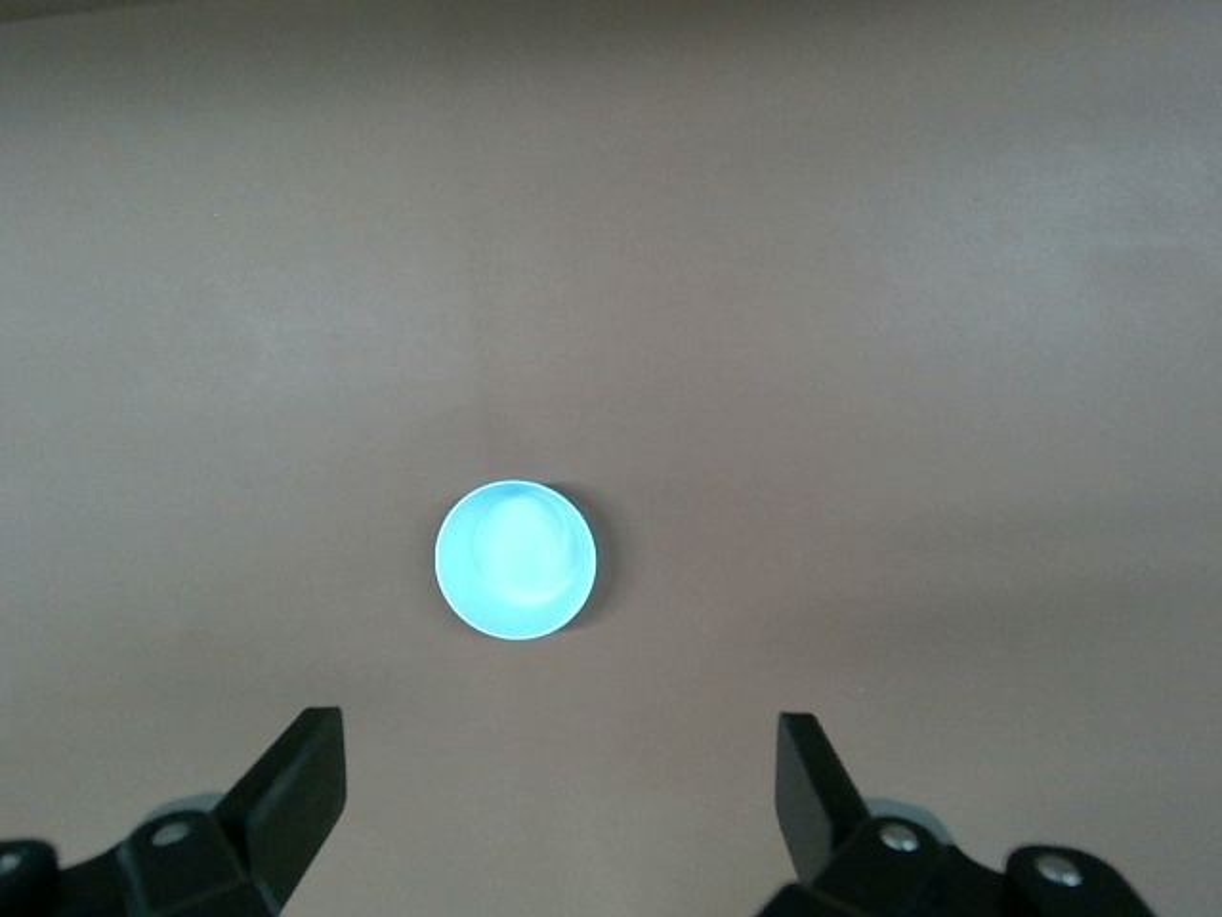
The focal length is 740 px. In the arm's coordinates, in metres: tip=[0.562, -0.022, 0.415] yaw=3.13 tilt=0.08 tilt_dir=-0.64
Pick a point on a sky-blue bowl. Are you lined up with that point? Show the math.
Sky-blue bowl: at (516, 545)
Going straight down, the gripper lands at: (630, 499)
Offset right in the picture ≈ -0.090 m
Offset up in the picture ≈ -0.035 m
Picture right, in the arm's axes = (cos(yaw), sin(yaw)) = (cos(3.13), sin(3.13)) = (-1.000, 0.012)
Picture up, in the arm's axes = (-sin(yaw), cos(yaw)) = (-0.012, -1.000)
Move = offset right · picture right + offset up · picture up = -0.090 · (-1.000, 0.012) + (-0.035) · (-0.012, -1.000) = (0.090, 0.034) m
Target = tip + move = (0.562, -0.022) + (0.090, 0.034) = (0.652, 0.012) m
Distance to move = √(0.090² + 0.034²) = 0.096 m
Lined up (within 0.02 m)? 0.096 ≥ 0.02, so no
